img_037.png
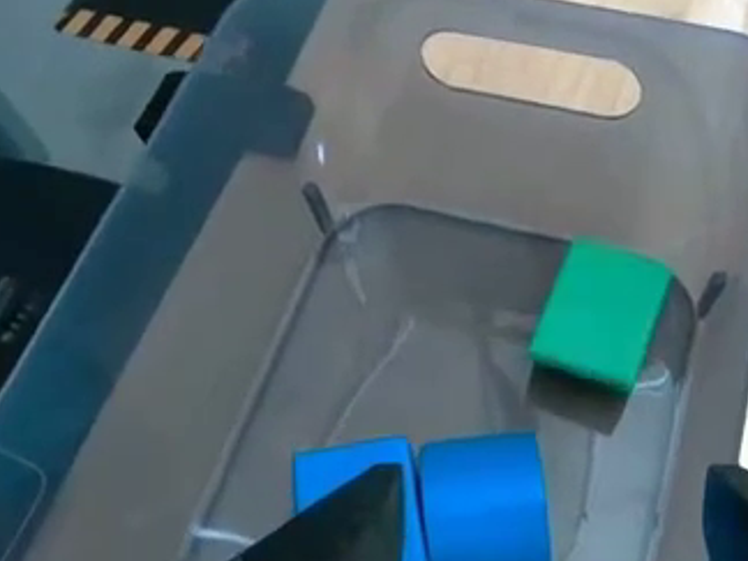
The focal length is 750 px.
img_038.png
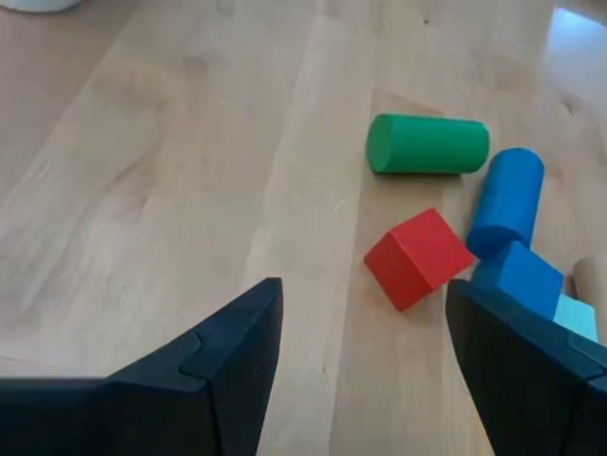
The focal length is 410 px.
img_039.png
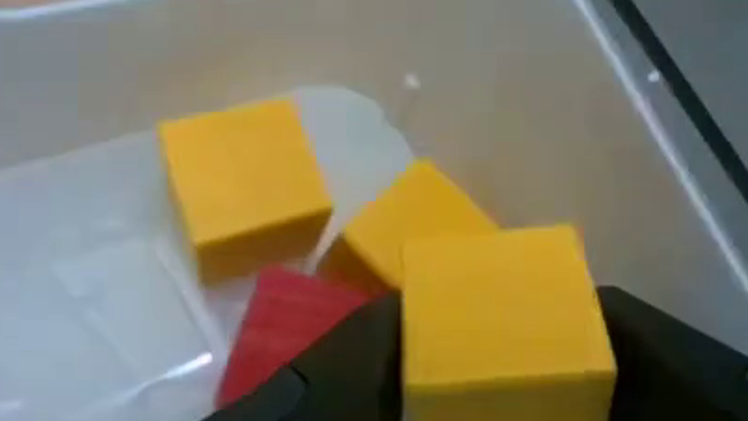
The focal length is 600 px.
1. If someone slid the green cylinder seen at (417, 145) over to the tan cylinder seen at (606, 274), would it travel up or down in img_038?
down
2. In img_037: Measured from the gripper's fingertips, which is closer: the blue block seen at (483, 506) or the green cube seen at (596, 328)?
blue block
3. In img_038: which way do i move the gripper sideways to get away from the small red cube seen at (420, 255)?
left
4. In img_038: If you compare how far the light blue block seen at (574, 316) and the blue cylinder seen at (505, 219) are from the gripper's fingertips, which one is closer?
blue cylinder
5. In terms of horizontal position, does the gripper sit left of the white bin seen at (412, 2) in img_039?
Nope
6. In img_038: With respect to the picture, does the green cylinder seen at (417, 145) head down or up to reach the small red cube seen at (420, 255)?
down
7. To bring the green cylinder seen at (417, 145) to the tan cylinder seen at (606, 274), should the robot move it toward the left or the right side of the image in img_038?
right
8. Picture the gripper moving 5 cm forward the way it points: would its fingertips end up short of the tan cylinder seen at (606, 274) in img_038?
Yep
